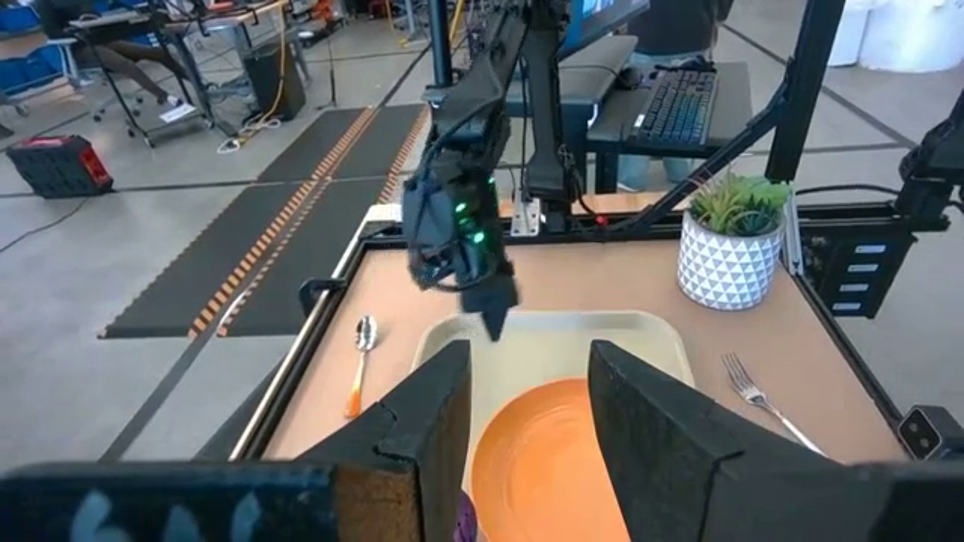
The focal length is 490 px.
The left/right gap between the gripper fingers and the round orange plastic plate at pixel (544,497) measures 4.7cm right.
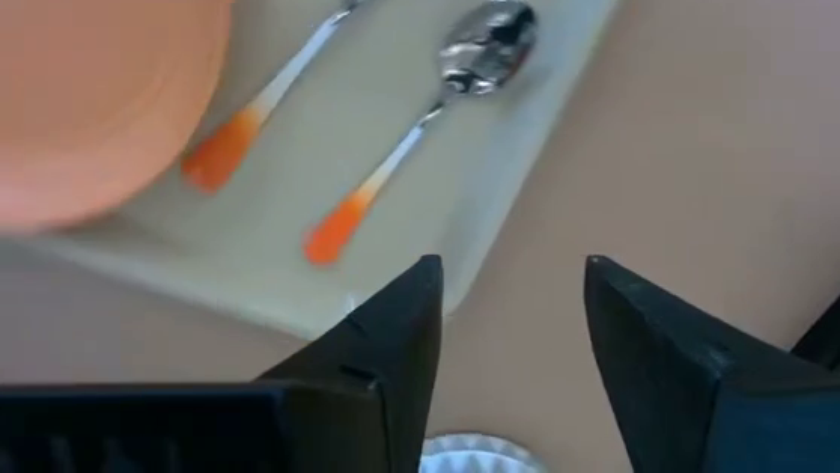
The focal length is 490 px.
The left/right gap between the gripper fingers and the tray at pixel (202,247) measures 17.1cm left.
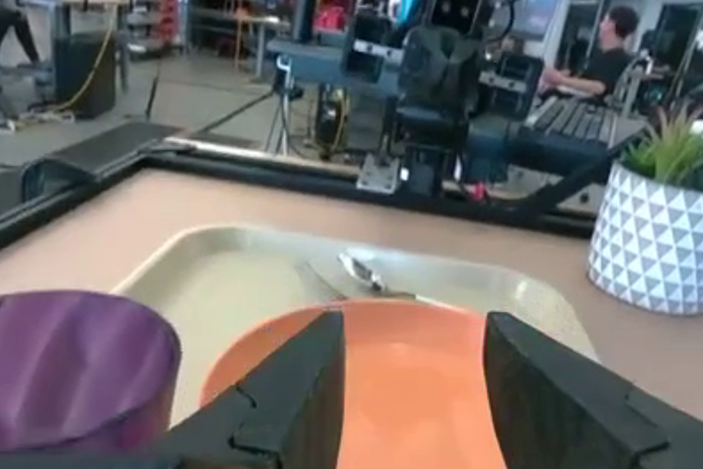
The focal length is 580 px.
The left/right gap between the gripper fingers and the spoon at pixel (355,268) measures 1.9cm left.
